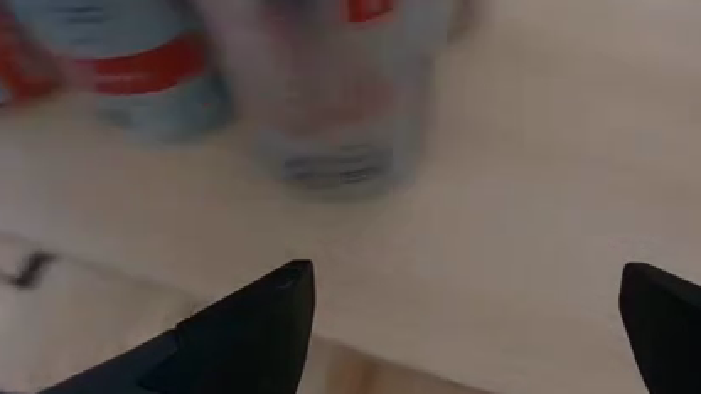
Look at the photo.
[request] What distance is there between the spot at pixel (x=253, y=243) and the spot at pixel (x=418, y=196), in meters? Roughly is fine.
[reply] 0.06
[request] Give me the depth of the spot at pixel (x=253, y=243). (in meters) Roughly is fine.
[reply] 0.19
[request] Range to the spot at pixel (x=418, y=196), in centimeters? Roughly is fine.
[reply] 19
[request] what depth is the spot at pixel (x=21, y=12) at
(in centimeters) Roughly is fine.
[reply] 14
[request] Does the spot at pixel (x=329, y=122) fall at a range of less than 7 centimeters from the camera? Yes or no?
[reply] no
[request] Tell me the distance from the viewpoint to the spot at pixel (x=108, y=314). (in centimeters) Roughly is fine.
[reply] 33
